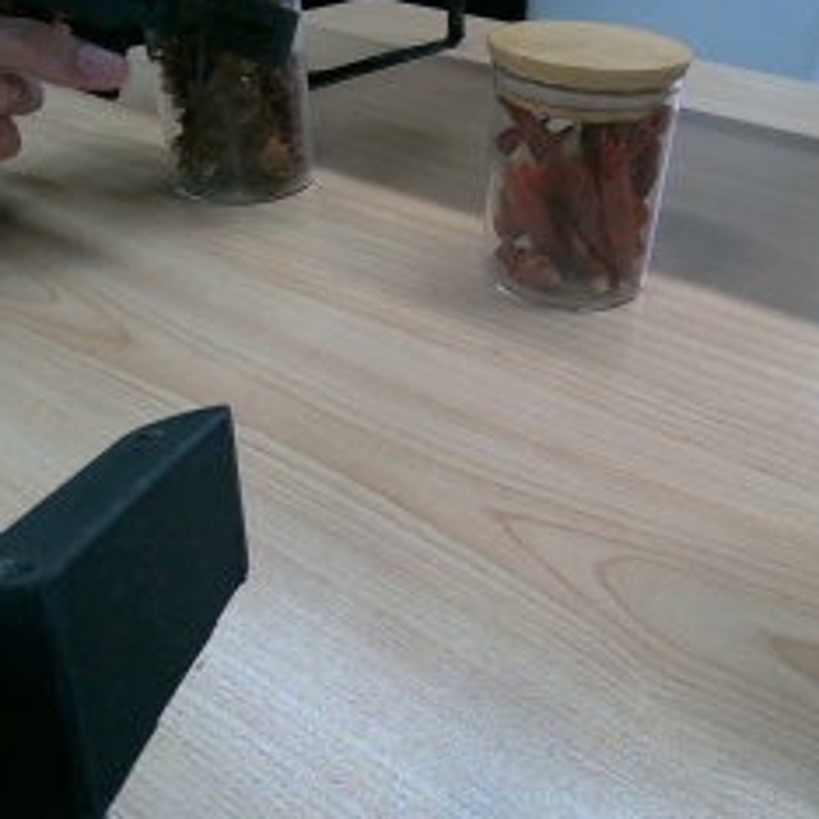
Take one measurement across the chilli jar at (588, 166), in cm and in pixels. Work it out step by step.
Physical size ≈ 4.6 cm
Edge pixels: (495, 166), (663, 166)
Size in pixels = 663 − 495 = 168 px
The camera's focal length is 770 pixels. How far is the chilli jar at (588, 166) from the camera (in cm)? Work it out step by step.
Depth = focal length × physical size / size in pixels = 770 × 4.6 / 168 = 21.1 cm
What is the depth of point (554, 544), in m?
0.147
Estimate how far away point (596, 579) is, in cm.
14.1
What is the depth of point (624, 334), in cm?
21.4
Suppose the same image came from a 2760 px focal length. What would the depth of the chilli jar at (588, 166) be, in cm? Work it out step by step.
Depth = focal length × physical size / size in pixels = 2760 × 4.6 / 168 = 75.6 cm
